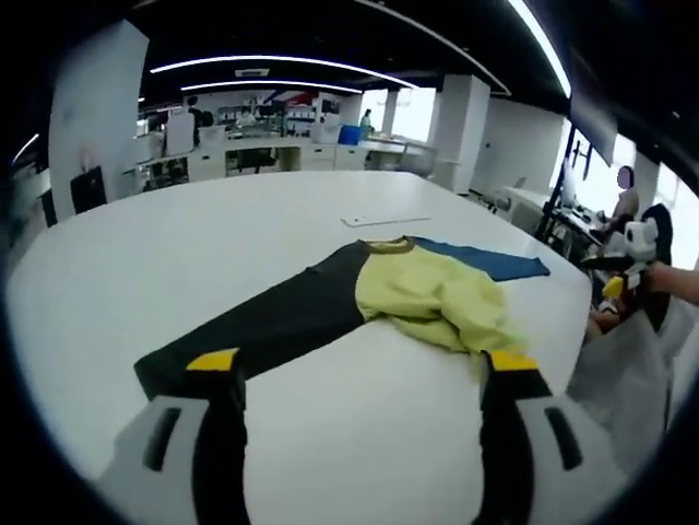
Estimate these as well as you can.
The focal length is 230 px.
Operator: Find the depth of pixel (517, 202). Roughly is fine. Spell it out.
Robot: two hundred sixteen centimetres
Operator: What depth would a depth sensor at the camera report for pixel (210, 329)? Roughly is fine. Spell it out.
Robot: twenty-five centimetres
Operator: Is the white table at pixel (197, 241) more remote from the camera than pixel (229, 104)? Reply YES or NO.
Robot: NO
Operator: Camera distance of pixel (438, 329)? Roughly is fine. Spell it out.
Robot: thirty centimetres
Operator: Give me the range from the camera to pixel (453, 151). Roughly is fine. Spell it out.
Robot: four hundred five centimetres
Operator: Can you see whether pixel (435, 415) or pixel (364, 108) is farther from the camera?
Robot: pixel (364, 108)
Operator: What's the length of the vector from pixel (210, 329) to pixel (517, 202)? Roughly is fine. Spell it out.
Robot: two hundred eighty-seven centimetres
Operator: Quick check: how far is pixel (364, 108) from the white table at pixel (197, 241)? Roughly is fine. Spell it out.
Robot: seven hundred sixty-eight centimetres
